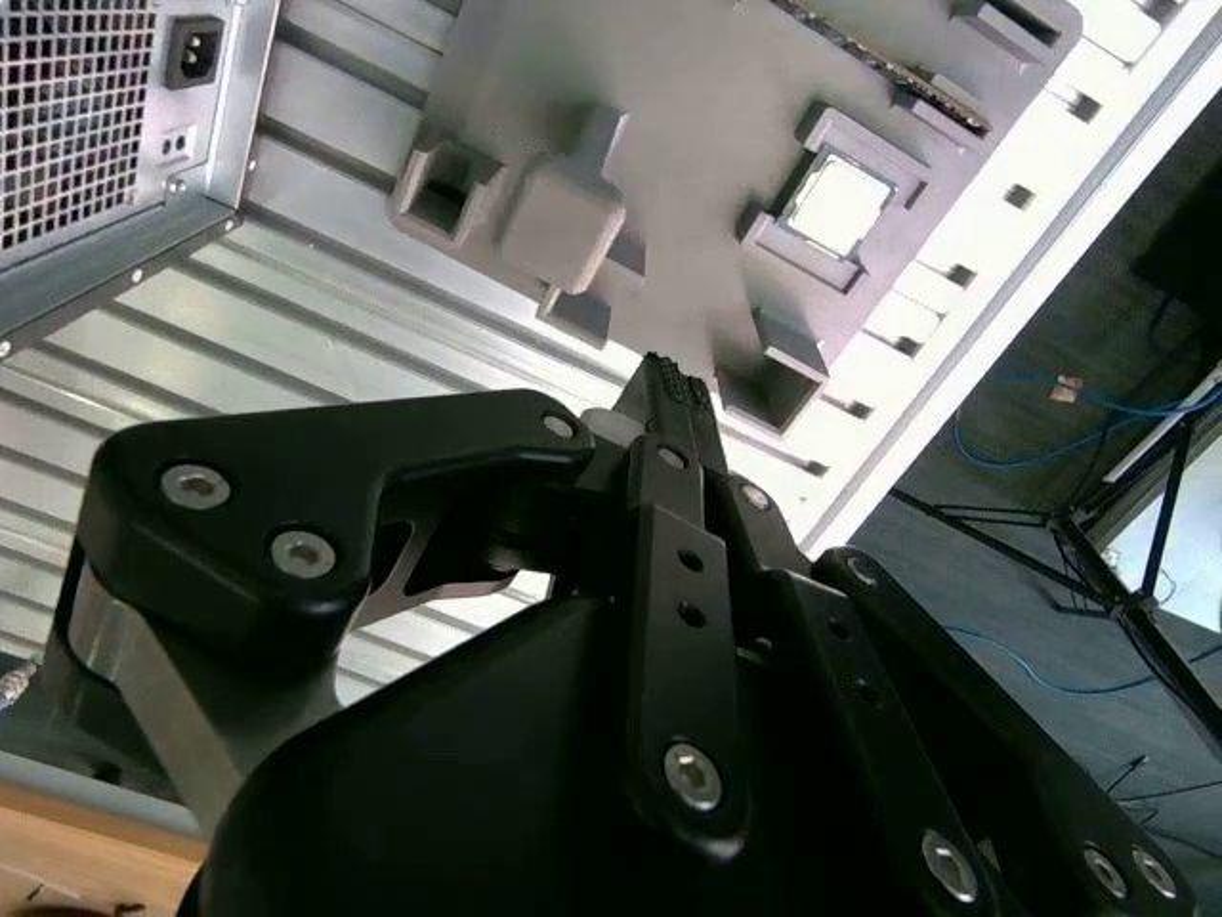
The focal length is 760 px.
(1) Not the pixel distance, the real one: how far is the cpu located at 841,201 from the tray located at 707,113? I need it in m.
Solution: 0.066 m.
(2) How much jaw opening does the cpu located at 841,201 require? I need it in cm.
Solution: 3.5 cm.
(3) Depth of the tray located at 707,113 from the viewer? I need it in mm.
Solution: 311 mm.
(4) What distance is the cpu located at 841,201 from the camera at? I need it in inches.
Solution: 12.4 in.
